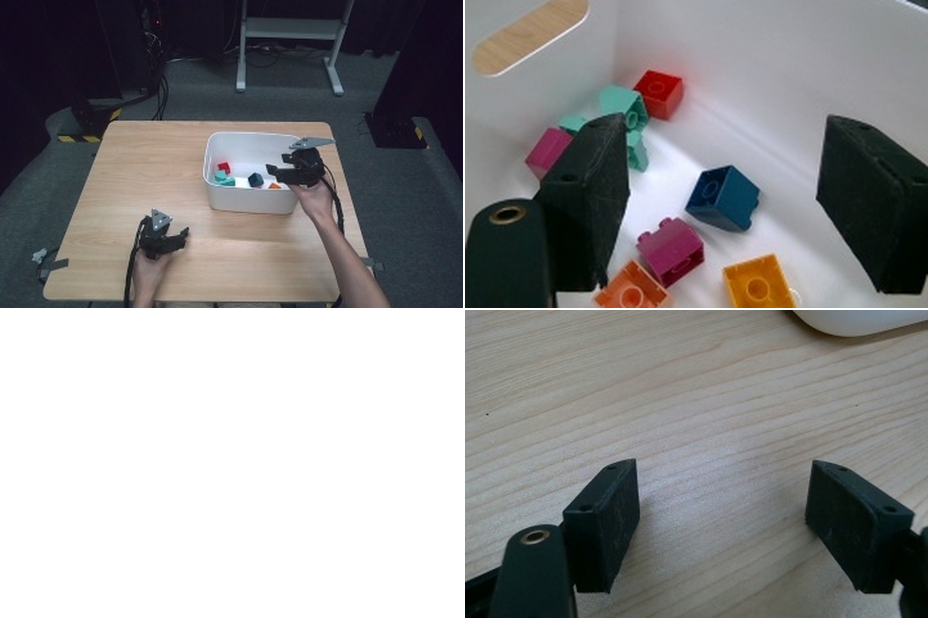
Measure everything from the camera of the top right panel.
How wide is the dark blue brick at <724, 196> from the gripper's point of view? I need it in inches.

The dark blue brick at <724, 196>: about 1.7 in.

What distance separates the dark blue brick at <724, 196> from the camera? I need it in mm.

The depth is 238 mm.

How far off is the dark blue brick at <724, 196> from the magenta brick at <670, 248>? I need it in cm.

It's about 4.5 cm.

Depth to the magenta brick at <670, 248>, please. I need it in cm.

It's roughly 22.0 cm from the lens.

